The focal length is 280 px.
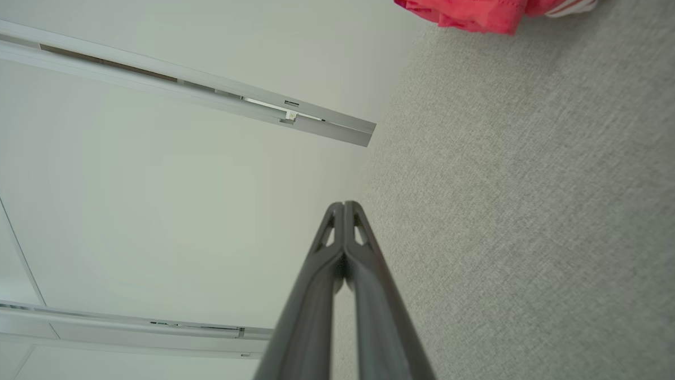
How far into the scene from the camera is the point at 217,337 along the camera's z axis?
123.5 cm

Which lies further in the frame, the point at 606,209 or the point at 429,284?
the point at 429,284

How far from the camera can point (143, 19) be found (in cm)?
55.6

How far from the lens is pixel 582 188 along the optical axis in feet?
0.421

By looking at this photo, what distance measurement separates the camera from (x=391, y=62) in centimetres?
65.5

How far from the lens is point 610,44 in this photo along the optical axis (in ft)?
0.412

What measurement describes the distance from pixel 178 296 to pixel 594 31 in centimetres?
129.9

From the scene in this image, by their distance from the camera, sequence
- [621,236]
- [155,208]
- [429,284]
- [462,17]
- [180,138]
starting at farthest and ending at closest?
[155,208]
[180,138]
[429,284]
[462,17]
[621,236]

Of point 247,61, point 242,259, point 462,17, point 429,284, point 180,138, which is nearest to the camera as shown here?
point 462,17

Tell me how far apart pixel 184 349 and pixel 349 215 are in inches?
54.44

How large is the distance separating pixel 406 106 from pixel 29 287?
4.703 ft

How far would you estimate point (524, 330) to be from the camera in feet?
0.466

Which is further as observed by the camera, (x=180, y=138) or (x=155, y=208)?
(x=155, y=208)

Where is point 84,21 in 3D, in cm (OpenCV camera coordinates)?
(-53.0, -35.4, 54.3)

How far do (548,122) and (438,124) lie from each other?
3.99 inches

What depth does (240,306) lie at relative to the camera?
1.150 m

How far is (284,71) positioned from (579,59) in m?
0.603

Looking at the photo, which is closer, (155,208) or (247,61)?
(247,61)

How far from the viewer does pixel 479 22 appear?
0.153 metres

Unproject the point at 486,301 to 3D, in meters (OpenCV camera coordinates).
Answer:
(0.089, 0.066, 0.165)

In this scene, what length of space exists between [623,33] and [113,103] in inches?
34.07

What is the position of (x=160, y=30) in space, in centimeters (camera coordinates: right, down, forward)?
(-38.0, -34.2, 57.1)
